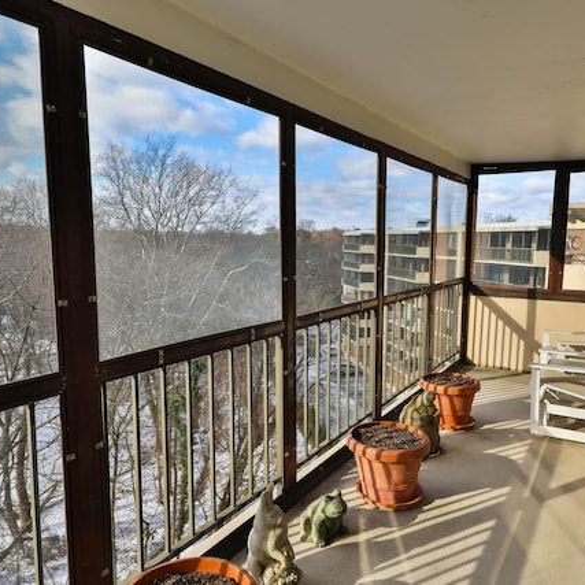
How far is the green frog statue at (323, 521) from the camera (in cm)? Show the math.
Edge pixels: (324, 494), (324, 547)
True span ≈ 24.9 cm
Span in pixels = 547 − 494 = 53 px
Focal length ≈ 490 px
Distance from the camera = focal length × true span ÷ span in pixels = 490 × 24.9 ÷ 53 = 230.2 cm
